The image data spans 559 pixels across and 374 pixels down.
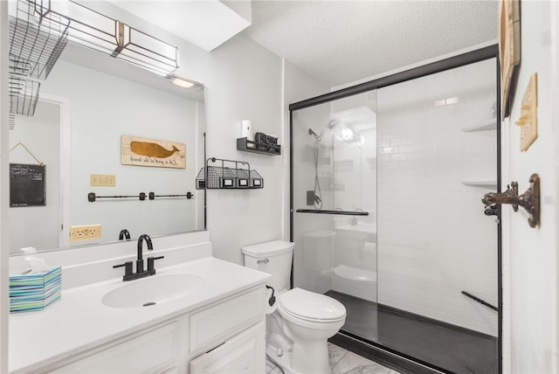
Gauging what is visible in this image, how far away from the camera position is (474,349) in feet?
6.36

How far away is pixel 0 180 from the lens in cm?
36

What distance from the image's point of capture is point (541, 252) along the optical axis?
0.36 metres

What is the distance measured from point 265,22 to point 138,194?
1491 millimetres

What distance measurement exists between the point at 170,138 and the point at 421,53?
2304 millimetres

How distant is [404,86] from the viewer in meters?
2.53

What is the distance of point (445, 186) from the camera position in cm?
230

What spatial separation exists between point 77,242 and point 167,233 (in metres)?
0.43

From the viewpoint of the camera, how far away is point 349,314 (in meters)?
2.20

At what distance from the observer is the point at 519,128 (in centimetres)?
58

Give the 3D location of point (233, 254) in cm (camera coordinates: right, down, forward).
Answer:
(-34, 51, 188)

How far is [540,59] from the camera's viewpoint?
344 millimetres

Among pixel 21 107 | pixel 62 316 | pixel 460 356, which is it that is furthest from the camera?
pixel 460 356

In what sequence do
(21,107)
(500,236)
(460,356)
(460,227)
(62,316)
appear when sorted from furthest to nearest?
(460,227), (460,356), (500,236), (21,107), (62,316)

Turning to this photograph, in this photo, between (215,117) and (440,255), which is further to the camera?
(440,255)

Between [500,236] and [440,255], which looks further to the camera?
[440,255]

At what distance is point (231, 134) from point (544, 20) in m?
1.72

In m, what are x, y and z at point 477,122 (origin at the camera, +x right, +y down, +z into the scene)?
(1.59, -0.52, 2.01)

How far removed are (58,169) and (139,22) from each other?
3.04 feet

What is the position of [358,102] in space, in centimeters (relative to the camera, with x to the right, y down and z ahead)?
(65, -70, 206)

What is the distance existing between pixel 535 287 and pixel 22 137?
1.69 m

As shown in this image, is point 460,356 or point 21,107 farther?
point 460,356

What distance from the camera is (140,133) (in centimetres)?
142
